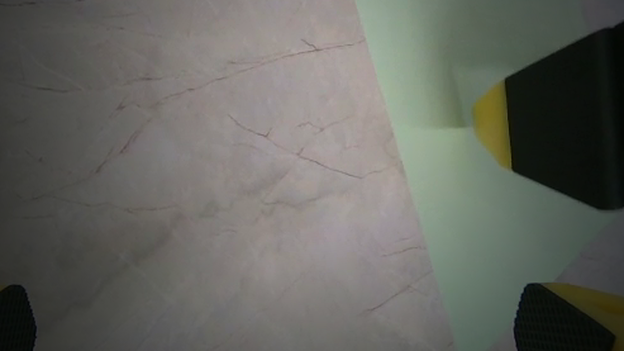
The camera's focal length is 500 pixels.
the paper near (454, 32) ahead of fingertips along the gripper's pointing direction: 15.7 cm.
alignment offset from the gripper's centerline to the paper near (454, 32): 8.6 cm right, then 0.9 cm up.
